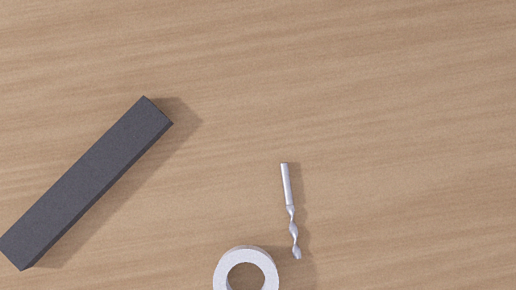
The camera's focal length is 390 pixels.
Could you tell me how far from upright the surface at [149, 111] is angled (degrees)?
About 90 deg.

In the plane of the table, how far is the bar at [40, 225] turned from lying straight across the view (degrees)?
About 46 deg.

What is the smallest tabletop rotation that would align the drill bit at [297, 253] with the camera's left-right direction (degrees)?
About 82 deg.

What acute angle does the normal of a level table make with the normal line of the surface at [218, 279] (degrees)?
About 0 deg.

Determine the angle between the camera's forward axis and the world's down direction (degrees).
About 5 deg.

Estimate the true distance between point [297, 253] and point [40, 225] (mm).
About 211mm.

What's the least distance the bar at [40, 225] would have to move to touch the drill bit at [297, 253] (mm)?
About 98mm.

